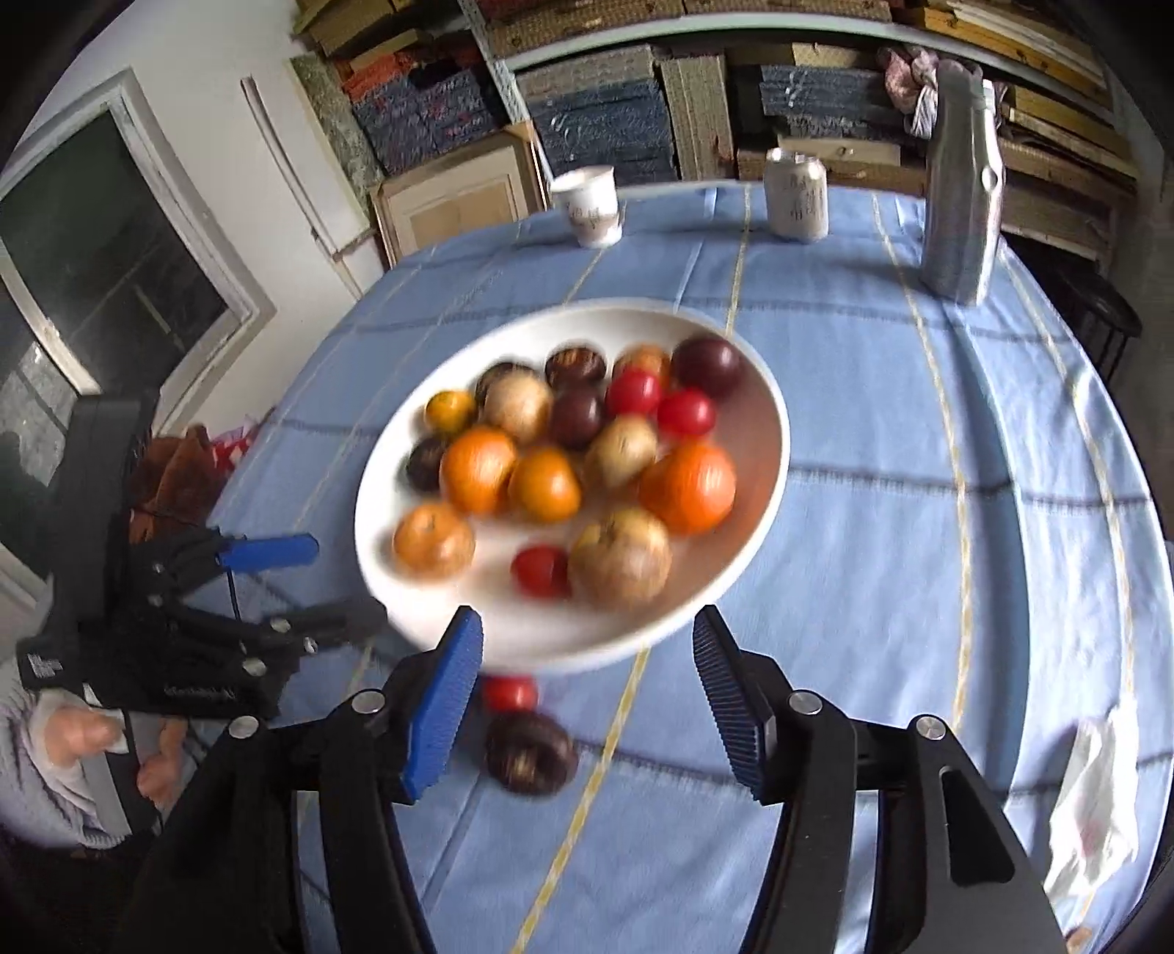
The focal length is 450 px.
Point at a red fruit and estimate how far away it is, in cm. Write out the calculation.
Location: (687, 412)
Opposite edges: (657, 412), (715, 412)
Size in the image = 715 − 657 = 58 px
Physical size ≈ 3.2 cm
Depth = focal length × physical size ÷ size in the image = 450 × 3.2 ÷ 58 = 24.8 cm
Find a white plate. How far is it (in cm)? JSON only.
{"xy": [527, 634], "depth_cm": 20.6}
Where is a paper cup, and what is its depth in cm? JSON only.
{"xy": [585, 194], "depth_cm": 39.9}
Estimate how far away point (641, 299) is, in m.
0.366
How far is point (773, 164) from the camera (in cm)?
31.5
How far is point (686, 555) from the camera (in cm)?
20.4
